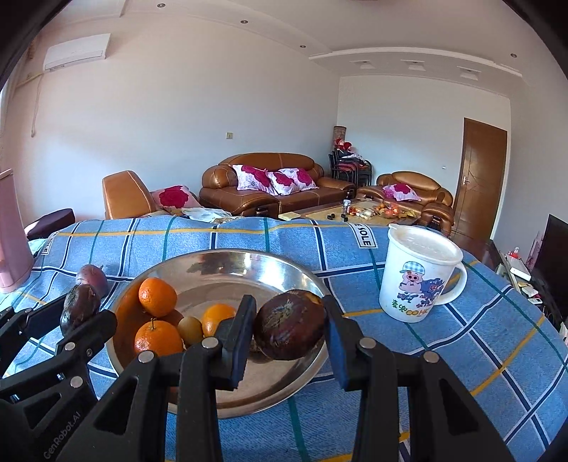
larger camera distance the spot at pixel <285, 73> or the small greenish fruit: The spot at pixel <285, 73>
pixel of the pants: Not in the image
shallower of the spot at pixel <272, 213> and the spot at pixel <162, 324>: The spot at pixel <162, 324>
